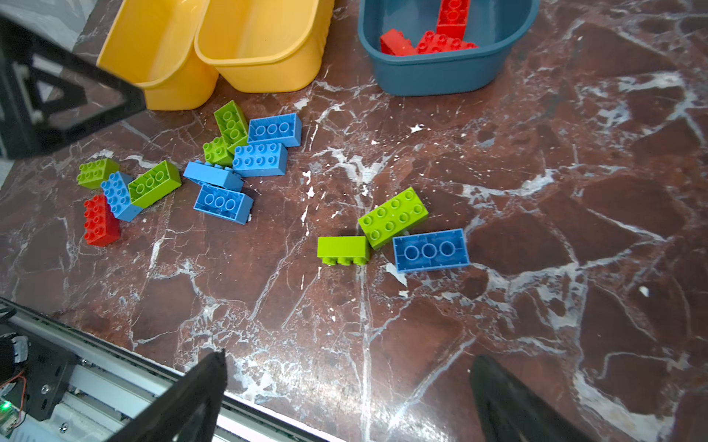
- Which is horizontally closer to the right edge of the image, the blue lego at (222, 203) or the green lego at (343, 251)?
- The green lego
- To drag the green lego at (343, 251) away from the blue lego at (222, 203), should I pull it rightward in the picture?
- Yes
